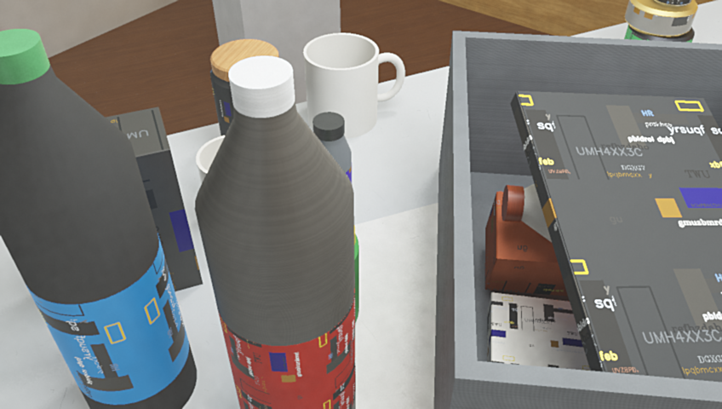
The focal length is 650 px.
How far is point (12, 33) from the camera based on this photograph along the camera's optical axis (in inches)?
13.35

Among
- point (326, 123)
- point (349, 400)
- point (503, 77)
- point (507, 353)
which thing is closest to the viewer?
point (349, 400)

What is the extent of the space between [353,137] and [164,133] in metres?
0.31

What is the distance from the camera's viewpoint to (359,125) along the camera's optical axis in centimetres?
79.1

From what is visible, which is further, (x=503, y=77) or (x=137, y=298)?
(x=503, y=77)

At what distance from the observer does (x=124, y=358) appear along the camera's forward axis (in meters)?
0.45

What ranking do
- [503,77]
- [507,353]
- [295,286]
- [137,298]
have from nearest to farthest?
[295,286] < [137,298] < [507,353] < [503,77]

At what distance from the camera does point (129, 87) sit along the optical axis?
259.2 centimetres

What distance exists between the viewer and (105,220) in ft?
1.23

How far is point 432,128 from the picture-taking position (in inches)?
32.06

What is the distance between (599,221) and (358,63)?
0.44 meters

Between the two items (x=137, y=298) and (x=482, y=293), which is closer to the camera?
(x=137, y=298)

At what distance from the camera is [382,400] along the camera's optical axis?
0.53 m

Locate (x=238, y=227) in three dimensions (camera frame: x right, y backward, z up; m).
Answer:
(-0.062, -0.326, -0.011)

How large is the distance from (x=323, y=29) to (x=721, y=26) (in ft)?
4.45

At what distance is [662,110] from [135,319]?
438 millimetres

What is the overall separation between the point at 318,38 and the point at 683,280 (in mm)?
511

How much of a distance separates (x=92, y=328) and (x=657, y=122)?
0.45 m

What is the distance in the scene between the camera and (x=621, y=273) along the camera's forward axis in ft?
1.42

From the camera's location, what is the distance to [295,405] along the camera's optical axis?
1.381 ft

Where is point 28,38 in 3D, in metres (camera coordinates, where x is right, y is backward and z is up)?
(-0.172, -0.335, 0.086)

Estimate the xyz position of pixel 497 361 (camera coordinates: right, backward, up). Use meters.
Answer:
(0.109, -0.516, -0.125)
